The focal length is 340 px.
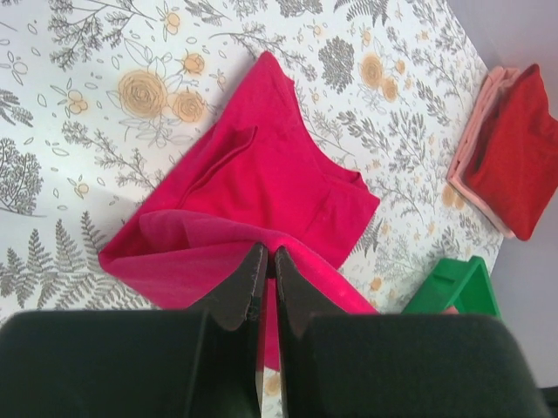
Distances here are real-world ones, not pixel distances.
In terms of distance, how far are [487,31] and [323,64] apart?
0.331 meters

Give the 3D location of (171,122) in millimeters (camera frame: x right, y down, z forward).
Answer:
(-90, -80, 305)

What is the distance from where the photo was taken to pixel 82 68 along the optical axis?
26.2 cm

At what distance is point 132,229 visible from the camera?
0.954 ft

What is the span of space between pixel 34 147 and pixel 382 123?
0.390m

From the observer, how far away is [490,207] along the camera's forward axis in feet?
1.939

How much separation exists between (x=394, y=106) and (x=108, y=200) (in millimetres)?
378

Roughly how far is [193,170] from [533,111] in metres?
0.576

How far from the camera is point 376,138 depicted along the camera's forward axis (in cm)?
45.2

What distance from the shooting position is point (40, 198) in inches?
10.19

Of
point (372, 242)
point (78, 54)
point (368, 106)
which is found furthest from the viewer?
point (372, 242)

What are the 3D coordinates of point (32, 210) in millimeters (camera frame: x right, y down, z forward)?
(-182, -1, 257)

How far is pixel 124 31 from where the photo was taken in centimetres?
27.5

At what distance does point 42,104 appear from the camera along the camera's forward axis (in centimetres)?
25.1

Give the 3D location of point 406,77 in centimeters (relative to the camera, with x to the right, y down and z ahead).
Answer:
(18.7, -18.6, 47.1)

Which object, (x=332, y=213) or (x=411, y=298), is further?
(x=411, y=298)

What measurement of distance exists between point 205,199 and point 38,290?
0.500ft

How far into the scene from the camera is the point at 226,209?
33.6 cm

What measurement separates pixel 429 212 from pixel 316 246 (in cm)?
24.8

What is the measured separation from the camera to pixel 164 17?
0.950 feet

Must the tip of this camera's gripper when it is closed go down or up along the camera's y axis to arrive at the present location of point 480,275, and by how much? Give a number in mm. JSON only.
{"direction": "down", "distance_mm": 85}

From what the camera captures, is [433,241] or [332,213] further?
[433,241]

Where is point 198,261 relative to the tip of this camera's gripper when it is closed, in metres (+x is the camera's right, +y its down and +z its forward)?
(-0.040, 0.009, 0.040)

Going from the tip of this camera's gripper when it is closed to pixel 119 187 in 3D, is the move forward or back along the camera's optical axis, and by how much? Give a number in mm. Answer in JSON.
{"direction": "forward", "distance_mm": 139}

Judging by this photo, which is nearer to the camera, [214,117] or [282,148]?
[214,117]

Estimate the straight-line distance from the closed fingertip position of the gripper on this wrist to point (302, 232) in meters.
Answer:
0.241

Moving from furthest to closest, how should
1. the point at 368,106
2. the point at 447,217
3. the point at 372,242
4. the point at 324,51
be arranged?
the point at 447,217
the point at 372,242
the point at 368,106
the point at 324,51
